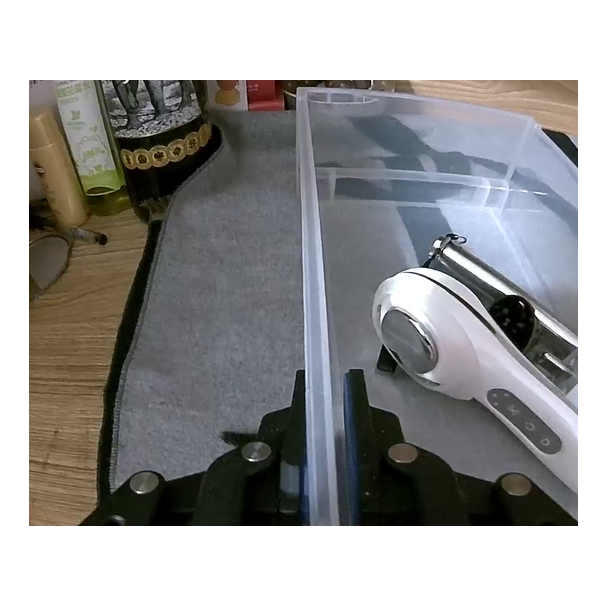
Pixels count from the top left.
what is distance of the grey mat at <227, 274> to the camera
201 mm
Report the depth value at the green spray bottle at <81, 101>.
185 mm
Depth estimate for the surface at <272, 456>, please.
77 mm
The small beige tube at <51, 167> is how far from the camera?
208 mm
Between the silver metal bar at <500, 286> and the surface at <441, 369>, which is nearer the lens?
the surface at <441, 369>
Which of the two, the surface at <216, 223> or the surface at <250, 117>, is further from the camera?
the surface at <250, 117>
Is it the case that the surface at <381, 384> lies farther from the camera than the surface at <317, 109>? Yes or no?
no
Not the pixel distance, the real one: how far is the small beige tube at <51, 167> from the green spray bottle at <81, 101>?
54 mm
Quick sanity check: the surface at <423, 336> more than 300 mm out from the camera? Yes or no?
no
